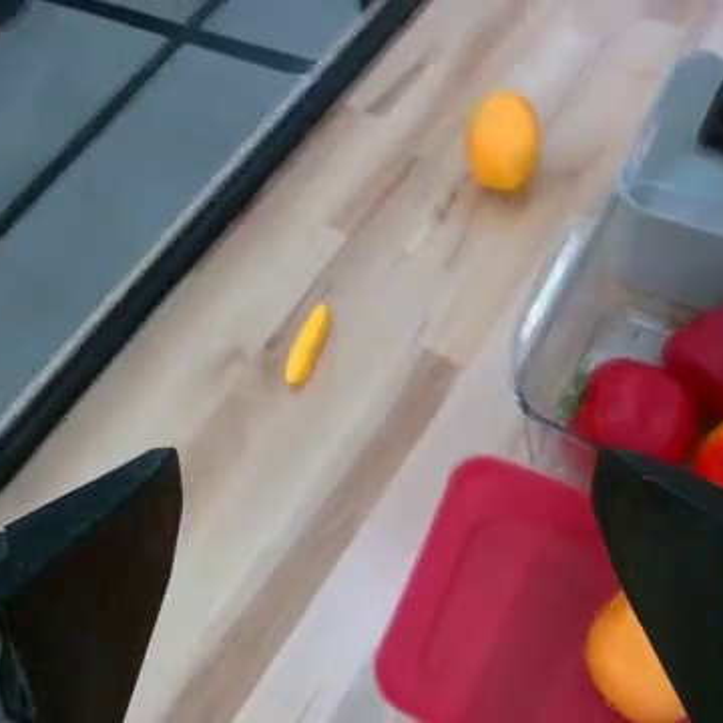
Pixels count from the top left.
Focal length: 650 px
How far should the jaws open to grab the orange oval fruit at (503, 139) (inches)? Round it.
roughly 2 inches
Tell me the distance from the viewpoint to the yellow elongated fruit at (310, 340). I need it in inches. Round it.
roughly 18 inches
From this vantage point, how far off is the orange oval fruit at (503, 139) (inches)? Round it.
roughly 18 inches
